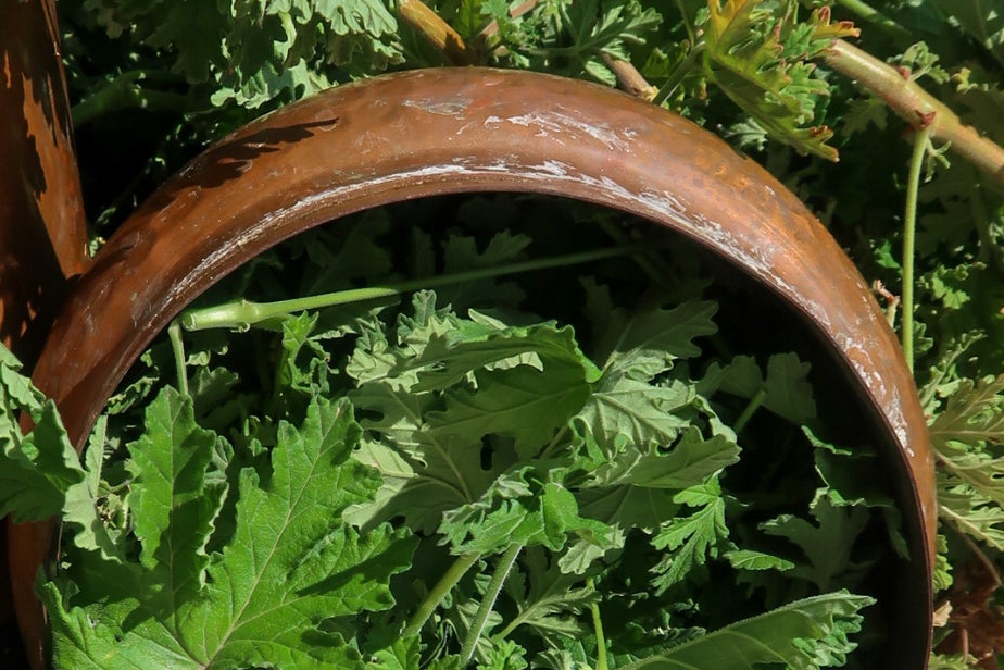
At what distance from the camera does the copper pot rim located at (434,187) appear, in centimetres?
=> The camera is 66.7 cm from the copper pot rim located at (434,187).
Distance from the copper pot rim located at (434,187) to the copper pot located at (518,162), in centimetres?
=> Roughly 2.6 cm.
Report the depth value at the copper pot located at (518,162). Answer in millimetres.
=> Depth: 668 mm.
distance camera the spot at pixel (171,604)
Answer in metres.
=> About 0.661 m.
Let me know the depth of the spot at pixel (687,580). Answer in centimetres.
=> 78.7 cm, roughly.
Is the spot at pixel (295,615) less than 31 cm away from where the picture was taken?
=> no
